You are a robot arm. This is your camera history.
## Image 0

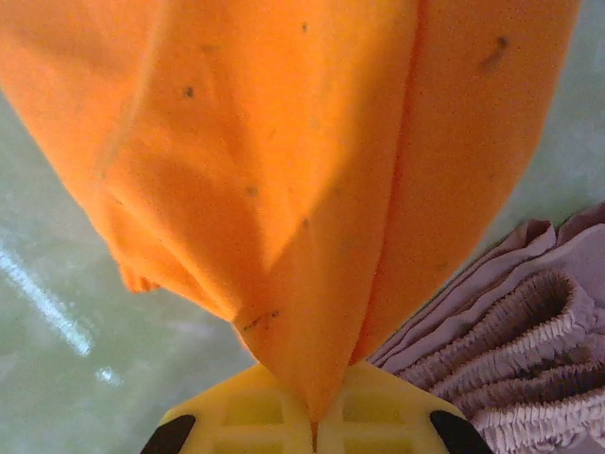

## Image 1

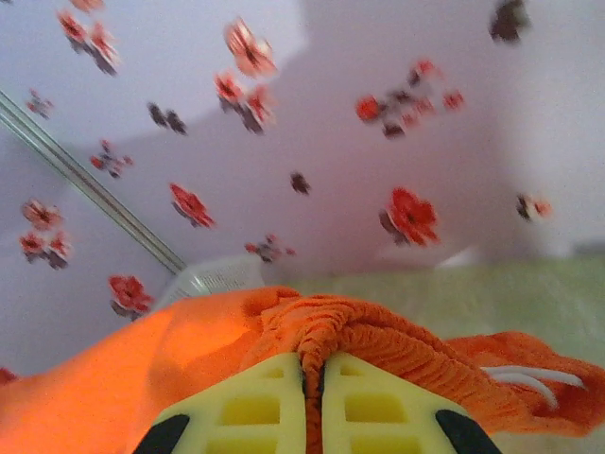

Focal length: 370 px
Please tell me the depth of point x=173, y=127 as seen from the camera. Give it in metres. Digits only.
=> 0.586
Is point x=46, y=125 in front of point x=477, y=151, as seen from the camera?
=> No
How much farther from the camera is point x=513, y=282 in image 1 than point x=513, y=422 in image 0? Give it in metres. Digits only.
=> 0.319
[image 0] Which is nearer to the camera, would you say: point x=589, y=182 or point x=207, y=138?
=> point x=207, y=138
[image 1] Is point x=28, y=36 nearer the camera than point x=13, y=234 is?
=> Yes
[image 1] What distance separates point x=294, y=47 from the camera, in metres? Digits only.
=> 0.421
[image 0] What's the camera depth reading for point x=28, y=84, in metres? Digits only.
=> 0.144
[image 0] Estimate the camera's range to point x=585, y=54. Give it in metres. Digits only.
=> 0.218
